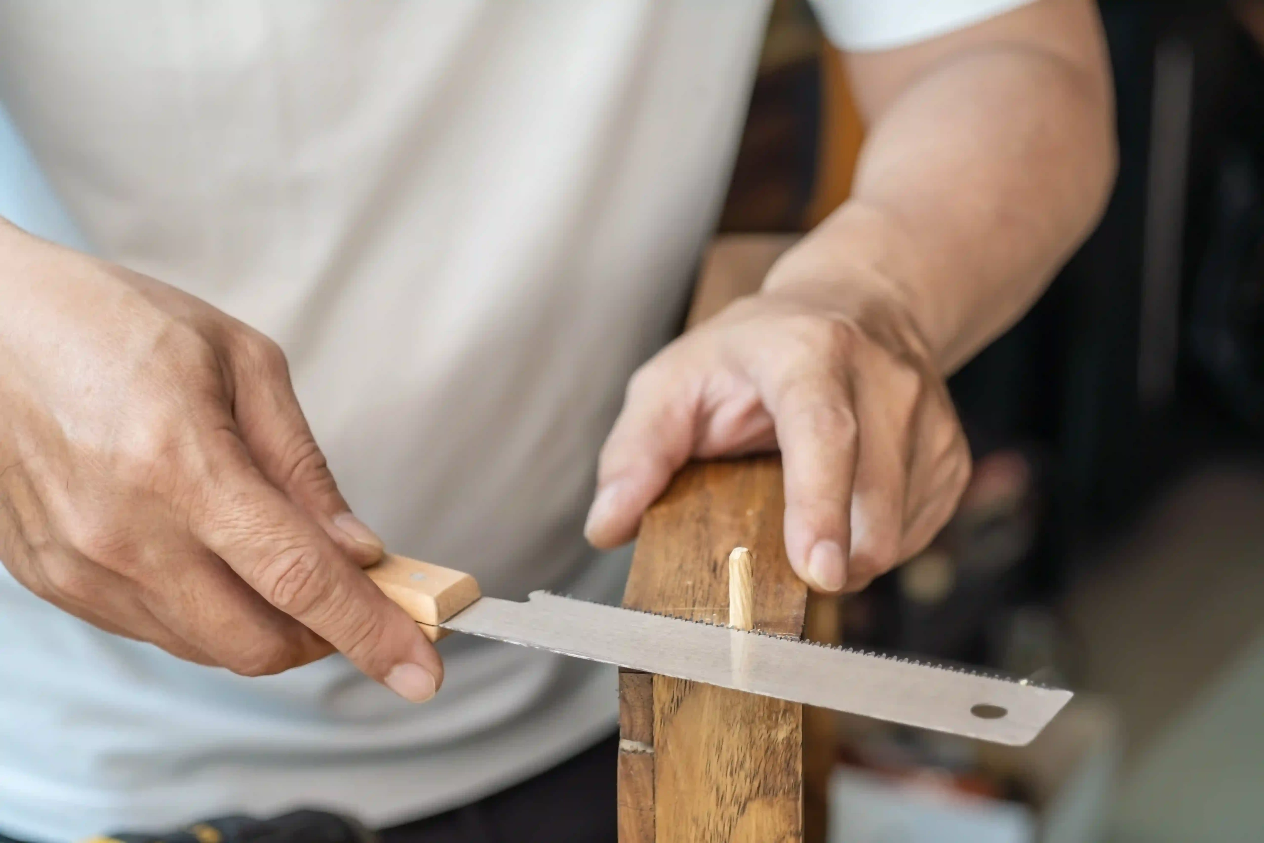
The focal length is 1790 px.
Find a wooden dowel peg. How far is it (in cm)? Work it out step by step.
Position in the image: (741, 589)
Edges: (739, 547), (742, 628)
Apparent span = √((742 − 739)² + (628 − 547)²) = 81 px
Physical span ≈ 2.5 cm
Depth = focal length × physical span / apparent span = 1790 × 2.5 / 81 = 55.2 cm
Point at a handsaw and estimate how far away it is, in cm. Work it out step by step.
Position in the image: (727, 656)
Edges: (378, 585), (1050, 717)
Apparent span = √((1050 − 378)² + (717 − 585)²) = 685 px
Physical span ≈ 20.5 cm
Depth = focal length × physical span / apparent span = 1790 × 20.5 / 685 = 53.6 cm
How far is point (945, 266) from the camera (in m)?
0.730
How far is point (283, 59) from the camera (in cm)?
68.4
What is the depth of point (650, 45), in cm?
74.9
